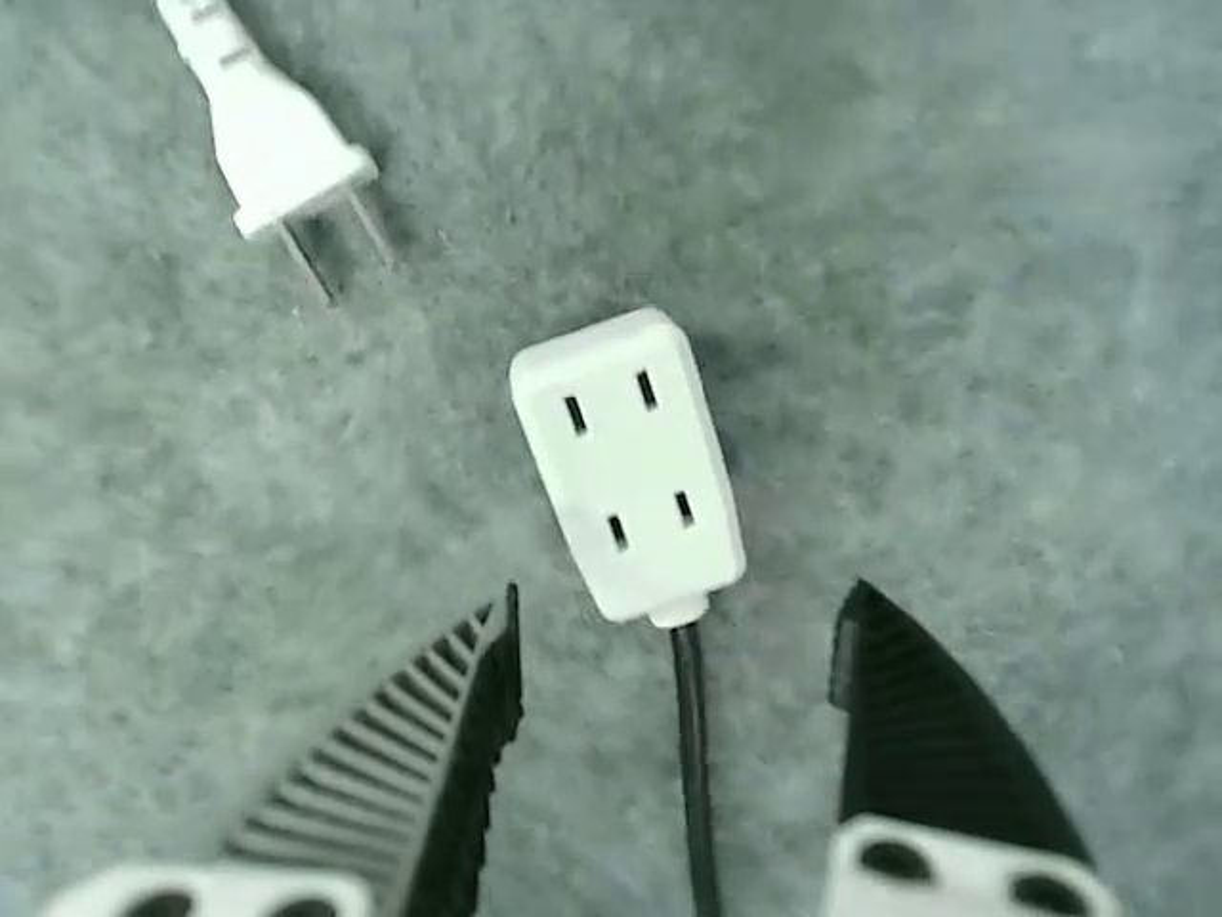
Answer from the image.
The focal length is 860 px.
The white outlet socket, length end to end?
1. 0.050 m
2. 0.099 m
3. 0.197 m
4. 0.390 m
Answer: 1. 0.050 m
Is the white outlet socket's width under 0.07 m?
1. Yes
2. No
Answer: 1. Yes
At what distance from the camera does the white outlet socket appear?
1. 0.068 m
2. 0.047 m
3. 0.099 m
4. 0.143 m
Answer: 4. 0.143 m
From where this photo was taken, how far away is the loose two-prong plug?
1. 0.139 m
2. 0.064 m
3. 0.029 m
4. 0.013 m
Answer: 1. 0.139 m
